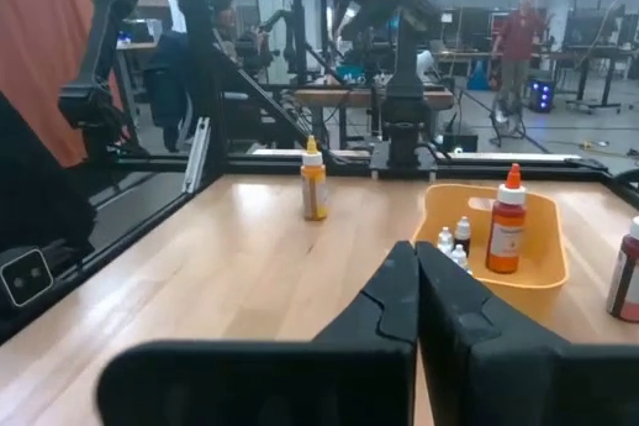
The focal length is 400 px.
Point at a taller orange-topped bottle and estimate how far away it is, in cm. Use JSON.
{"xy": [510, 211], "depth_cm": 41.4}
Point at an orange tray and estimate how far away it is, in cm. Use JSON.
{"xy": [528, 288], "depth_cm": 28.3}
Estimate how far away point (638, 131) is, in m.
3.885
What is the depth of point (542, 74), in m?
3.922
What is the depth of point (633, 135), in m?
3.792
